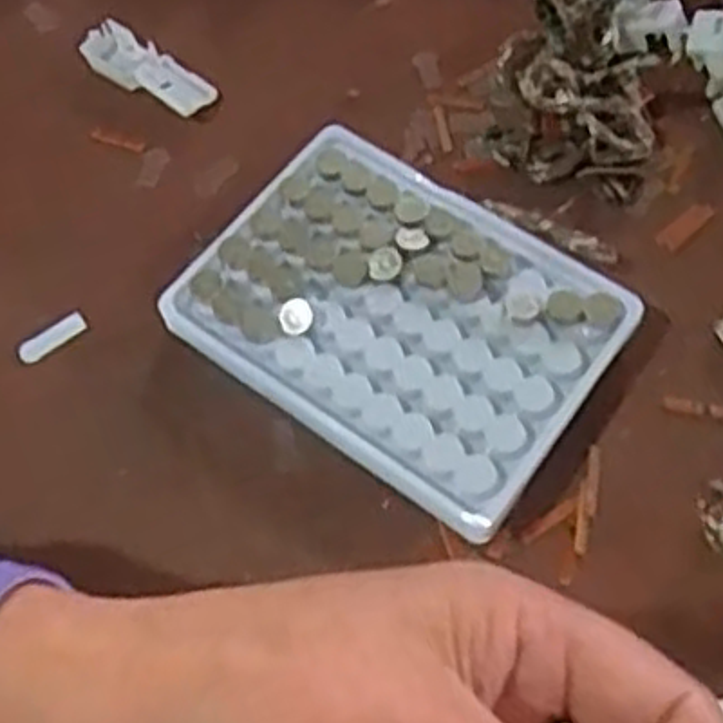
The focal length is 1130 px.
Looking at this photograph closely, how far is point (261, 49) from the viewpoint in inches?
17.48

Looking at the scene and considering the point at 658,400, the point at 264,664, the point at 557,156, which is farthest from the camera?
the point at 557,156

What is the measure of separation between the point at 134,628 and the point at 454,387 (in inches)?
5.71

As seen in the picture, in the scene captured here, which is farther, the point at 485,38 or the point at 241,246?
the point at 485,38

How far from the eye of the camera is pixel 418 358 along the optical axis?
36.0 cm

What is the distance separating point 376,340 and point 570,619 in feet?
0.453

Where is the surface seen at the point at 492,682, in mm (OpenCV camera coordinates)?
(27, 65, 239)

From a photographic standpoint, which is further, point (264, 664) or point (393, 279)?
point (393, 279)

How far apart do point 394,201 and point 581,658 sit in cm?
18.6

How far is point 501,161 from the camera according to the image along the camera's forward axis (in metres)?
0.408

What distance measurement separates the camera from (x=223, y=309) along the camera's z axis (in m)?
0.372

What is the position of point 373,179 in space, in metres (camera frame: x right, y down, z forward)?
(0.004, -0.064, 0.391)

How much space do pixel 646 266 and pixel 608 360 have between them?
1.83 inches

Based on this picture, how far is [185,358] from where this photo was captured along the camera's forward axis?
0.382m

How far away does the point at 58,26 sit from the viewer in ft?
1.490

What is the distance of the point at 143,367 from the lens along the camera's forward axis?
38.2 cm

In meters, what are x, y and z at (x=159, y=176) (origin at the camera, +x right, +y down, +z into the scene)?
(-0.075, -0.069, 0.417)

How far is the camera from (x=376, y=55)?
0.435 meters

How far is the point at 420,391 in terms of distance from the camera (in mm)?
355

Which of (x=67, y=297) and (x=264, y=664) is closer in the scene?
(x=264, y=664)

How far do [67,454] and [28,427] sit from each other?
0.018m

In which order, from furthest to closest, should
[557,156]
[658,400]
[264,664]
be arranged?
[557,156] → [658,400] → [264,664]

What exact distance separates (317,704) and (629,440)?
171 mm
